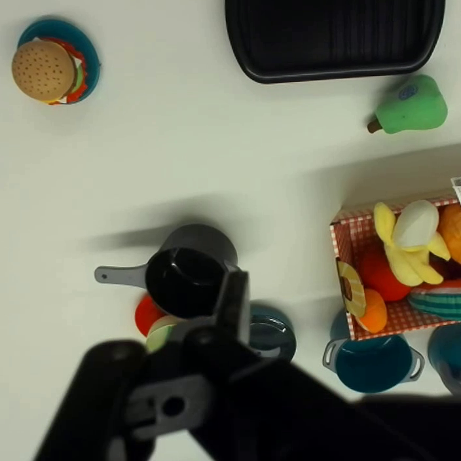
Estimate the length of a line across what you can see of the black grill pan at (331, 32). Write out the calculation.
Actual span ~ 25.4 cm
Opposite edges: (228, 36), (439, 36)
Span in pixels = 439 - 228 = 211 px
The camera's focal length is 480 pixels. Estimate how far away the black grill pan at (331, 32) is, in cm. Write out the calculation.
Depth = focal length * actual span / span in pixels = 480 * 25.4 / 211 = 57.8 cm
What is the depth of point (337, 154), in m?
0.66
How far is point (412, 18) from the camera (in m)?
0.58
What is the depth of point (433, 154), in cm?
66.7
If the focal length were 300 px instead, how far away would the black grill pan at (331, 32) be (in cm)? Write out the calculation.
Depth = focal length * actual span / span in pixels = 300 * 25.4 / 211 = 36.1 cm
